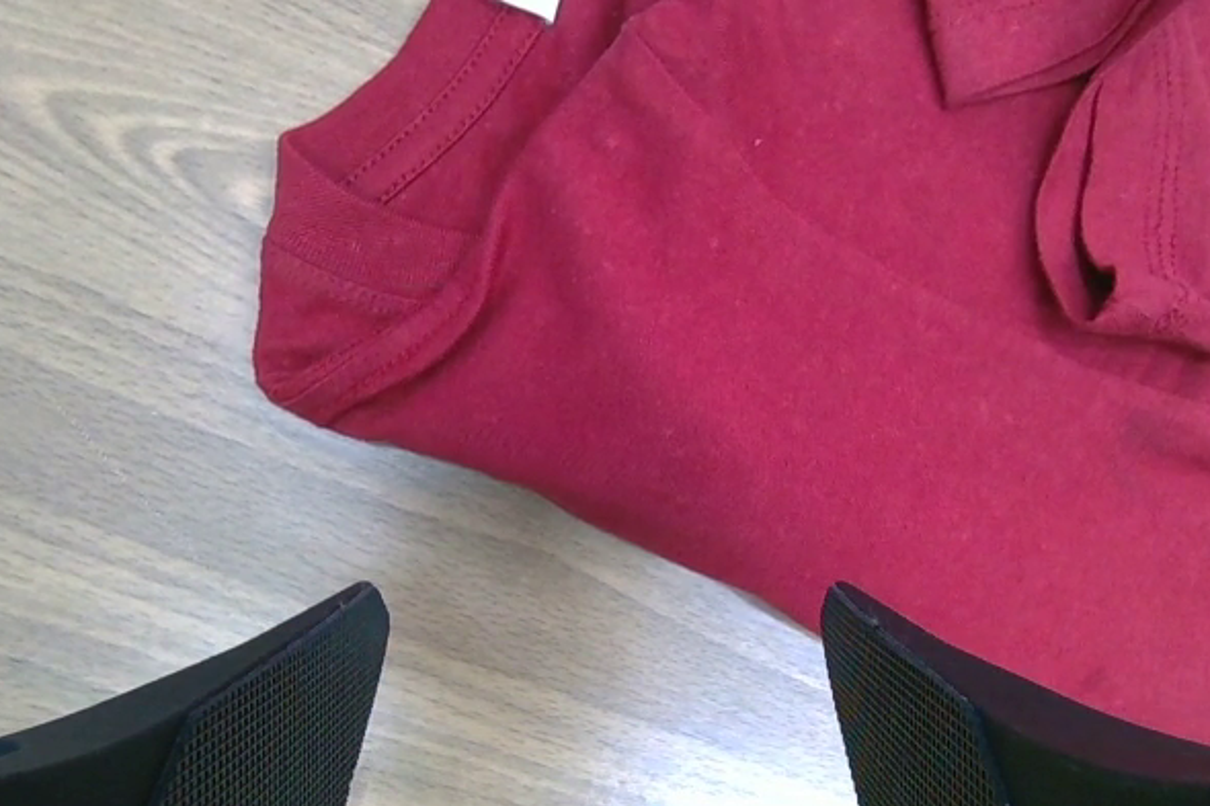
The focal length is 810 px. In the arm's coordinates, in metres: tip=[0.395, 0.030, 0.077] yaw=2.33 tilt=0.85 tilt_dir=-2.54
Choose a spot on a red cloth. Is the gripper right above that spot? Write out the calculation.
Red cloth: pixel (813, 308)
Where the gripper would land: (566, 566)
Offset right in the image ≈ 0.058 m
Offset up in the image ≈ 0.064 m
Image right, in the arm's axes = (cos(yaw), sin(yaw)) = (cos(2.33), sin(2.33)) = (-0.688, 0.725)
Image up, in the arm's axes = (-sin(yaw), cos(yaw)) = (-0.725, -0.688)
Move = offset right · image right + offset up · image up = 0.058 · (-0.688, 0.725) + 0.064 · (-0.725, -0.688) = (-0.086, -0.002) m
New position = tip + move = (0.395, 0.030) + (-0.086, -0.002) = (0.309, 0.028) m
Length of the move = √((-0.086)² + (-0.002)²) = 0.086 m
Lined up (within 0.02 m)? 0.086 ≥ 0.02, so no
